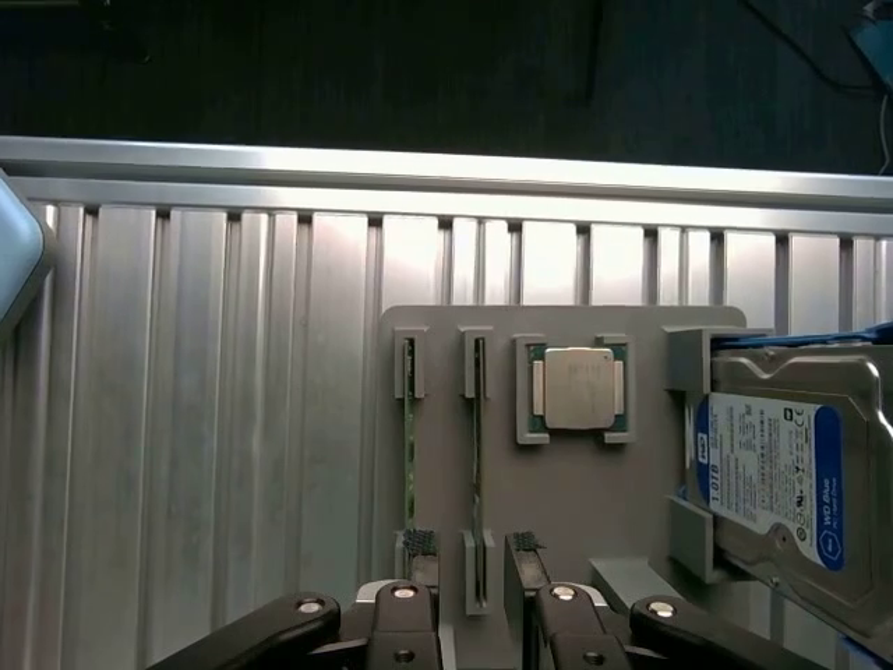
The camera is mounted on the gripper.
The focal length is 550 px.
<question>Looking at this photo, which side of the hard drive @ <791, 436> holds the processor chip @ <578, 376>, left or right?</question>
<answer>left</answer>
<question>Would the hard drive be in the half of this photo touching the neighbouring image if the neighbour went on the left?</question>
<answer>no</answer>
